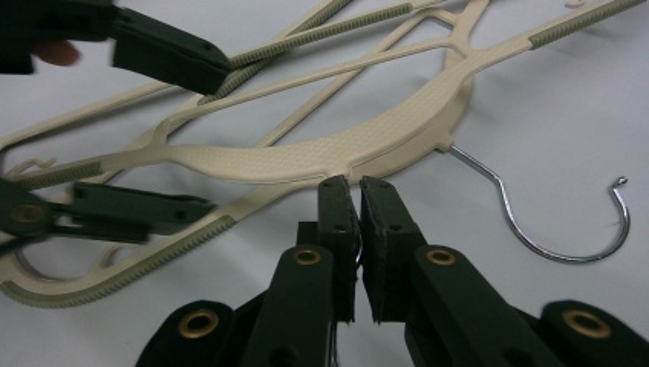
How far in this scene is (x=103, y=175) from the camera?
7.34 inches

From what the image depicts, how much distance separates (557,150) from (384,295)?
0.432 ft

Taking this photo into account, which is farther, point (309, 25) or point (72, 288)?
point (309, 25)

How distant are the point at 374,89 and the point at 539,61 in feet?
0.299

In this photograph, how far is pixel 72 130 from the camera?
21.1 centimetres

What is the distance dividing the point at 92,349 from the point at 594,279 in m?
0.211

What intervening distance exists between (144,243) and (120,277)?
0.71 inches

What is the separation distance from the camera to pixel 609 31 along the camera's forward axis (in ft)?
0.602

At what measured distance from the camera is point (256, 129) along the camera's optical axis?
18.9cm

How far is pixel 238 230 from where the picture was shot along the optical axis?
161 mm

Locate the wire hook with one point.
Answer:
(574,259)

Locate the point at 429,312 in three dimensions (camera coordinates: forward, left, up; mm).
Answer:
(61, -19, -24)

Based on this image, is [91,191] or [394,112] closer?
[394,112]

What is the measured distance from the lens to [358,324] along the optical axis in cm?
13.4

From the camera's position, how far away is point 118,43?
0.337 ft

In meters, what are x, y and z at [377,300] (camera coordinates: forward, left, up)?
(0.078, -0.013, -0.028)

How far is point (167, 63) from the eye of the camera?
0.410ft

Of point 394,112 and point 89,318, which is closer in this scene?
point 394,112
